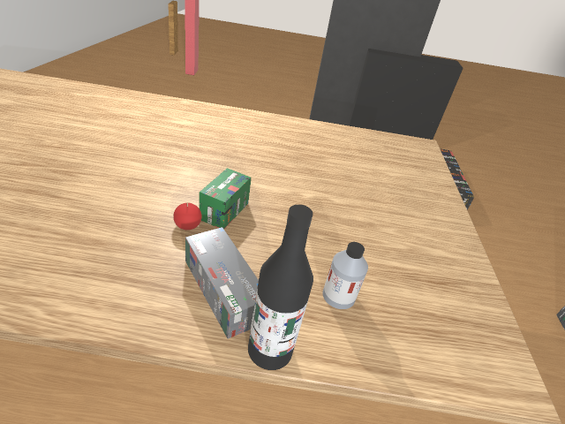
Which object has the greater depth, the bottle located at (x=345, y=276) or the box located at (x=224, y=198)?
The farther one is the box.
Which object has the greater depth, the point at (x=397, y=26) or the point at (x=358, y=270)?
The farther one is the point at (x=397, y=26).
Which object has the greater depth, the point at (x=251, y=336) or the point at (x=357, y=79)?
The farther one is the point at (x=357, y=79).
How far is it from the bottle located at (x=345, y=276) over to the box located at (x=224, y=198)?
About 30.7 cm, straight-line.
